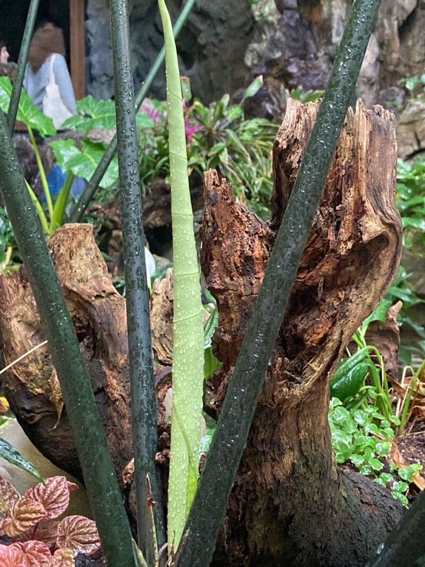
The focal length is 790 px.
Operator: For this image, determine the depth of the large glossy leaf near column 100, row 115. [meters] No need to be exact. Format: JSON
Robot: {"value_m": 2.06}
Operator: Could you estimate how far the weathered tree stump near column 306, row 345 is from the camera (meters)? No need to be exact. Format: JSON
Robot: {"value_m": 1.10}
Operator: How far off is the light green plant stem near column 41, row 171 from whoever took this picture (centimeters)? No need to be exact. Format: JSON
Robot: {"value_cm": 208}
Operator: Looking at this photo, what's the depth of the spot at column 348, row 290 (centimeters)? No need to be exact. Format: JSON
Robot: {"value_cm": 110}
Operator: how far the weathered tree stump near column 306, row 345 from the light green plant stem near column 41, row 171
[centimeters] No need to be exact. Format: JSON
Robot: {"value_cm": 120}
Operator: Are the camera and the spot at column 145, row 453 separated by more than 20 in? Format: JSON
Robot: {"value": true}
